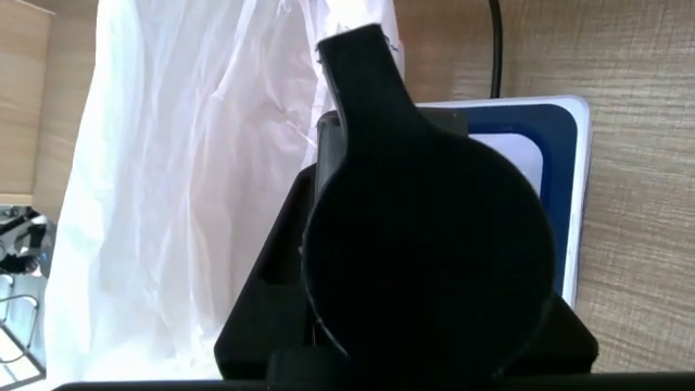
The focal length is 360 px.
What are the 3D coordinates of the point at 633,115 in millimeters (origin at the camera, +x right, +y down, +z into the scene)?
(151, -41, 185)

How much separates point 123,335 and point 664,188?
352 mm

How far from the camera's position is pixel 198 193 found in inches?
12.64

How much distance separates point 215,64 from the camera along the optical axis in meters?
0.28

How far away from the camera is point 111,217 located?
0.22 m

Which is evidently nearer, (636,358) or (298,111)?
(636,358)

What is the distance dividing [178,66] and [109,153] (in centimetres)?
8.5

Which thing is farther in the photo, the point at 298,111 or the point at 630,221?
the point at 298,111

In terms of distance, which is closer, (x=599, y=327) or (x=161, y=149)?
(x=599, y=327)

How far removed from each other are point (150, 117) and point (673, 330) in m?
0.33

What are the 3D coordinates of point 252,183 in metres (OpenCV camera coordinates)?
(-0.084, -0.009, 0.322)

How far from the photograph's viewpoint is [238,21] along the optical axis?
0.915ft

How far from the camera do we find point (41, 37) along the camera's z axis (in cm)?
59.0

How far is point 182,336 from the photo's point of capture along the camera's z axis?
0.32 m

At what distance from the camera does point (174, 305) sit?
31.4cm

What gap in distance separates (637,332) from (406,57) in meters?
0.21

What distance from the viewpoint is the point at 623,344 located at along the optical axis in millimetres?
180
